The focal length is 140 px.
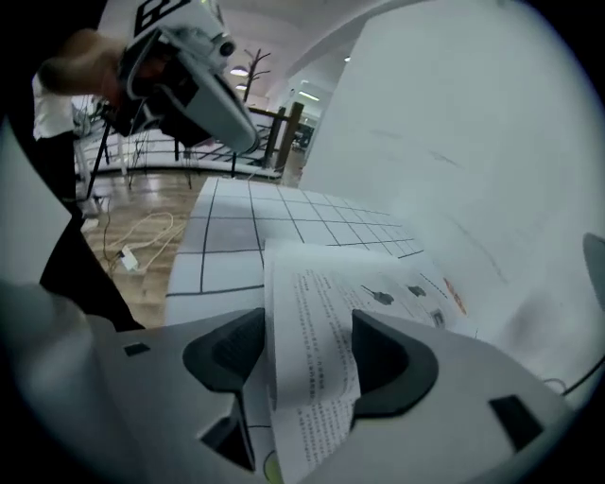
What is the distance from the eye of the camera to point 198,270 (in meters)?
0.131

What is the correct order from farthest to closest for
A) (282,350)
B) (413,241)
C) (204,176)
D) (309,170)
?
(204,176), (309,170), (413,241), (282,350)

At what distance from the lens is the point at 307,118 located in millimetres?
3923

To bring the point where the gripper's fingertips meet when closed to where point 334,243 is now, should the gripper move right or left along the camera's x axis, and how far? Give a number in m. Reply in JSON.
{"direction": "right", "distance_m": 0.059}

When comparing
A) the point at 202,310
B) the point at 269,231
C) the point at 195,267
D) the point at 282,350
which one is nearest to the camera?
the point at 282,350

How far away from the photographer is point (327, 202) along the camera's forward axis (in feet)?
1.219

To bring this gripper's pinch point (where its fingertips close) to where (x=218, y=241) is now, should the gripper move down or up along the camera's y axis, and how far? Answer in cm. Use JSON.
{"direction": "up", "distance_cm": 5.2}

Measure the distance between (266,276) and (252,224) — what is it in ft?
0.312

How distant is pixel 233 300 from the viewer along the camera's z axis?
12.5 cm

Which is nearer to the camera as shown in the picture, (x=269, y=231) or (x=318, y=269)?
(x=318, y=269)

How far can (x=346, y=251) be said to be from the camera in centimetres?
23.8

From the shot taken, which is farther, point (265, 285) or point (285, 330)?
point (265, 285)

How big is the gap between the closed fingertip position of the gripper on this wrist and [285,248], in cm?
10.5

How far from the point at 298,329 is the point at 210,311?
0.082 meters

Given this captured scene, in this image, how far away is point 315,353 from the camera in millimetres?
86

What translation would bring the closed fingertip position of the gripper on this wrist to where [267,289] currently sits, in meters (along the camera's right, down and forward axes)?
(-0.031, -0.002, 0.036)

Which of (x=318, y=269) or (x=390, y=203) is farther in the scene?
(x=390, y=203)

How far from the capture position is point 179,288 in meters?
0.109

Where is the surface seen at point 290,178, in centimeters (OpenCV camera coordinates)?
(-27.4, -123.1, 266.5)

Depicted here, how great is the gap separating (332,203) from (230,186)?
25.5 centimetres

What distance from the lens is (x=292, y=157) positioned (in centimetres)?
389.2

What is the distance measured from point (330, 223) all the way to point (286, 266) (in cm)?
16.0

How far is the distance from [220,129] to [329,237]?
220 millimetres

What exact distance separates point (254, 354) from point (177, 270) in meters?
0.119

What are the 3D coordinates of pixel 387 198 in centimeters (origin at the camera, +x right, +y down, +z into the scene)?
(34.8, -18.1, 54.2)

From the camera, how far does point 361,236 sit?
0.302 meters

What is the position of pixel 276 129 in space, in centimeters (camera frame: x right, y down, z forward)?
(-47.2, -186.2, 202.5)
